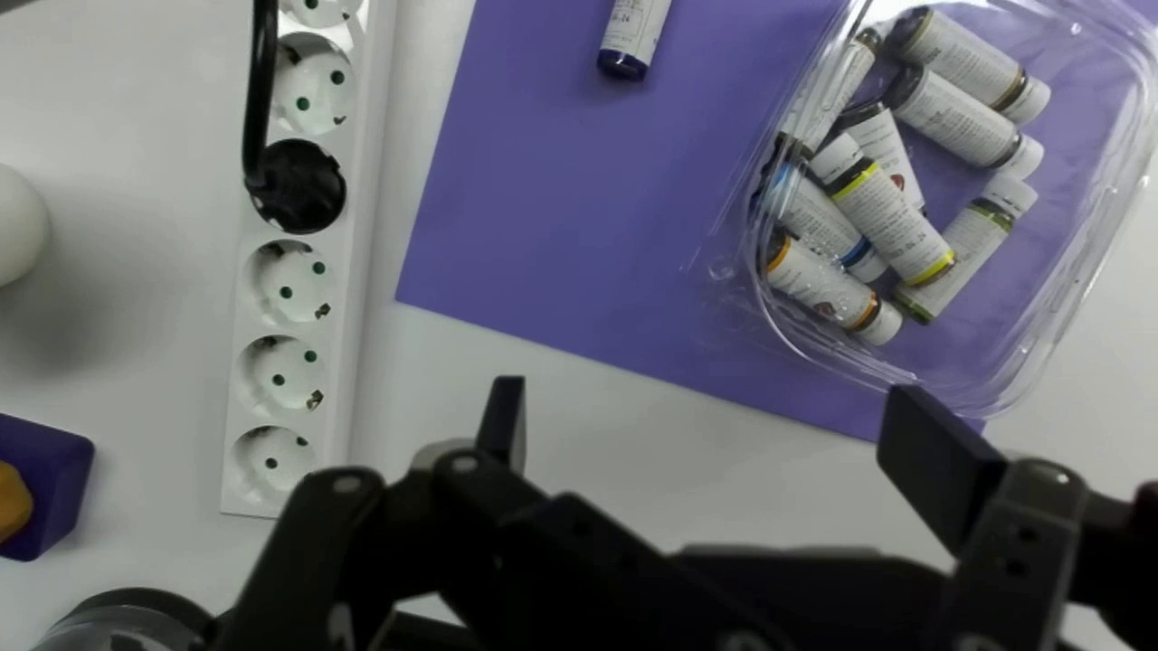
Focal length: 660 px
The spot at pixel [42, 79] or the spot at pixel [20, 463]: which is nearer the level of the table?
The spot at pixel [42, 79].
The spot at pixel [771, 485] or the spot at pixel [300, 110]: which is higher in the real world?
The spot at pixel [300, 110].
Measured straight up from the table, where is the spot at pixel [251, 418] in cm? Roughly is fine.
Roughly 4 centimetres.
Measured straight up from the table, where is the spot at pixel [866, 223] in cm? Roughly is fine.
Roughly 3 centimetres.
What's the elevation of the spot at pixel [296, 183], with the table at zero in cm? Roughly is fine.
Roughly 6 centimetres.
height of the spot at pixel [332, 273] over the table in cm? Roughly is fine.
Roughly 3 centimetres.
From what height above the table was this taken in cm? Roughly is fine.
Roughly 33 centimetres.
